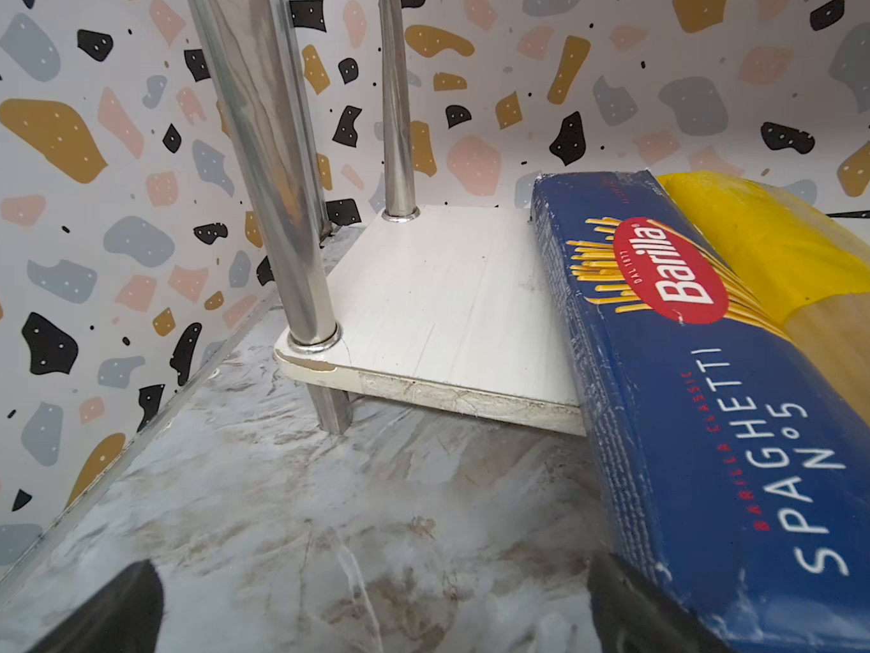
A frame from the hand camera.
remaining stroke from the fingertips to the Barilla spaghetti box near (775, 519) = 0.4 inches
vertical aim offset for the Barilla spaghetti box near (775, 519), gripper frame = Up: 0.3 inches
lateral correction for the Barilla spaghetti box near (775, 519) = Right: 3.7 inches
